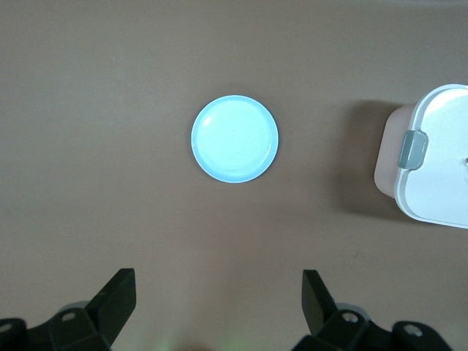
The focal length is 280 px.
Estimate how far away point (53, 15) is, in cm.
57.7
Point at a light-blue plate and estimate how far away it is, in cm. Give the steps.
Pixel: (234, 140)
Opposite edges: (235, 95), (235, 183)
Span in the image = 183 - 95 = 88 px
Actual span: about 18.6 cm
Distance from the camera = focal length * actual span / span in the image = 280 * 18.6 / 88 = 59.2 cm
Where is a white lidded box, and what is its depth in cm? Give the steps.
Pixel: (439, 157)
Opposite edges: (421, 100), (421, 220)
Span in the image = 220 - 100 = 120 px
Actual span: about 20.8 cm
Distance from the camera = focal length * actual span / span in the image = 280 * 20.8 / 120 = 48.5 cm
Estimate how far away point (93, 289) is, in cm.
67.2
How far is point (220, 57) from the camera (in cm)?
59.5
